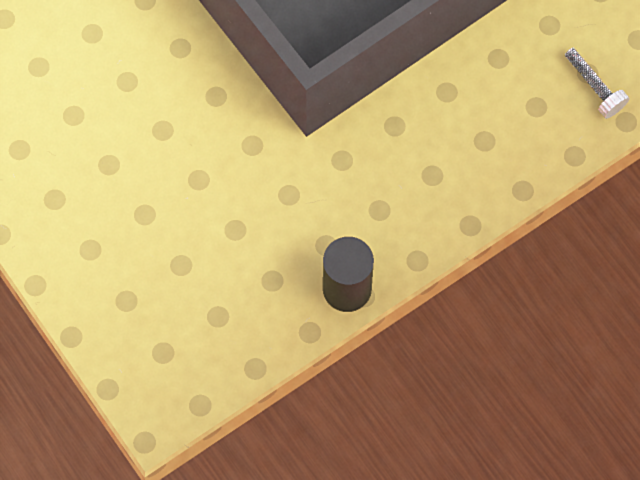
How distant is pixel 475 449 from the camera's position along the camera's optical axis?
2.35m

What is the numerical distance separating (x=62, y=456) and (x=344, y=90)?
0.89 meters

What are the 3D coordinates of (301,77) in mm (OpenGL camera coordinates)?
(-11, 95, -1497)

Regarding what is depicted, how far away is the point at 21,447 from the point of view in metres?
2.34

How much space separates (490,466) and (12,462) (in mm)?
437

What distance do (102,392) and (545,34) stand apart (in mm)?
354

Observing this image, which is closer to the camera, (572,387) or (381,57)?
(381,57)

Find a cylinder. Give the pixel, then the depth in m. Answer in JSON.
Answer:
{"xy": [347, 274], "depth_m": 1.480}

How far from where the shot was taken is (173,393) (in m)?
1.51

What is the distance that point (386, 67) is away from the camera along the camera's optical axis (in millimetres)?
1553

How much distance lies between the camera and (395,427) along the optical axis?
92.57 inches

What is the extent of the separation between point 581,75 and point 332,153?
16.0 centimetres

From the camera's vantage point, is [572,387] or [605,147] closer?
[605,147]

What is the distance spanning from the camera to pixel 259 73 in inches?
61.87

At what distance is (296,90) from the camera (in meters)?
1.52

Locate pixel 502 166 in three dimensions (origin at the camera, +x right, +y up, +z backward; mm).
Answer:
(111, 45, -1559)

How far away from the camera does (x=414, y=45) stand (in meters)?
1.55
